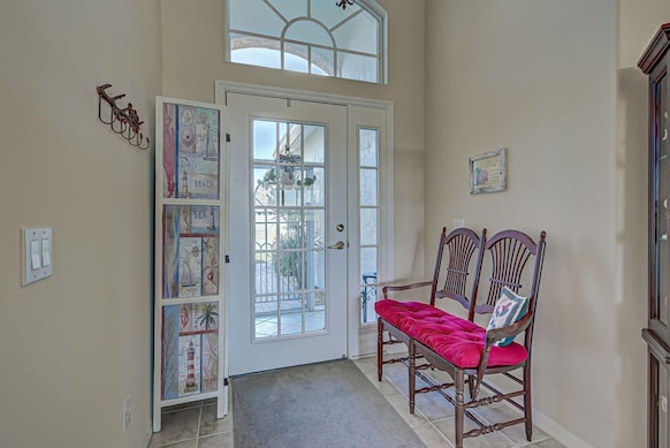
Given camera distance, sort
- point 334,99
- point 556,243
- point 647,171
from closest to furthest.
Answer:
point 647,171, point 556,243, point 334,99

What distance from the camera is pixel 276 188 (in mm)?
2731

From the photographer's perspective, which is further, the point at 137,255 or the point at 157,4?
the point at 157,4

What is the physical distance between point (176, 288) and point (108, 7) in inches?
55.9

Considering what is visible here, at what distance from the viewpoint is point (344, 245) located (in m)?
2.90

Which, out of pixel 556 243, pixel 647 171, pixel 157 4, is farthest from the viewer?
pixel 157 4

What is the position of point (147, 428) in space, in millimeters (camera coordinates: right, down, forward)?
(-1017, 1112, 1924)

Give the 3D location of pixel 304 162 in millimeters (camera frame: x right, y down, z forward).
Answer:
(-246, -495, 2793)

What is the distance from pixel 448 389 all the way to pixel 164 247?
6.91 ft

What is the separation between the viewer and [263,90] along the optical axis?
2.65 meters

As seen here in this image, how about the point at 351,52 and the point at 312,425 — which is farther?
the point at 351,52

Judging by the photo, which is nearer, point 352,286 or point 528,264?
point 528,264

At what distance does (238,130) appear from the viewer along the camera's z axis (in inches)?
103

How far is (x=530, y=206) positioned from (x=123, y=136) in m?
2.18

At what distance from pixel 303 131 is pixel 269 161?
0.38 m

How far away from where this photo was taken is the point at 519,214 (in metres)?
2.12

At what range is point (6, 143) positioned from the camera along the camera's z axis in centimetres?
72

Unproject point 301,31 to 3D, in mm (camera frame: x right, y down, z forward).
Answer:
(-278, -1581, 2814)

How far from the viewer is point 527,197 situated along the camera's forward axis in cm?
206

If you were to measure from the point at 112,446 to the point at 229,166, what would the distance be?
1.77 meters

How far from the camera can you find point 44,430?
2.87ft

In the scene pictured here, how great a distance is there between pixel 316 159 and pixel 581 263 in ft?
6.26

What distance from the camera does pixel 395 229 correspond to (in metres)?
3.04
